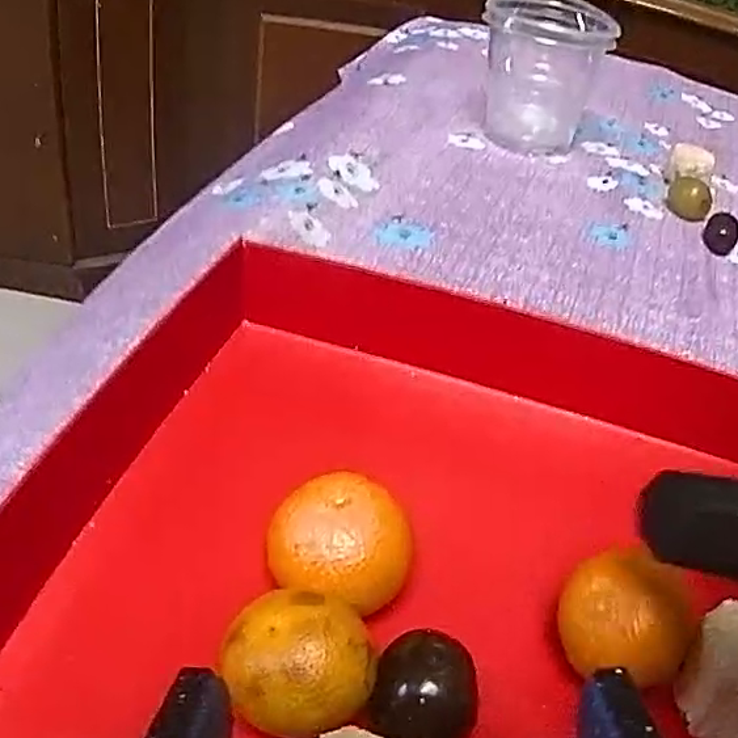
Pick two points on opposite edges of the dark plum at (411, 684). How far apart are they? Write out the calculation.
Real span ≈ 2.5 cm
Endpoints: (375, 668), (477, 714)
Span in pixels = sqrt((477 - 375)^2 + (714 - 668)^2) = 112 px
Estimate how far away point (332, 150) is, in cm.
38.4
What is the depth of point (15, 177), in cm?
133.2
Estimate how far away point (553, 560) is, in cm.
22.2
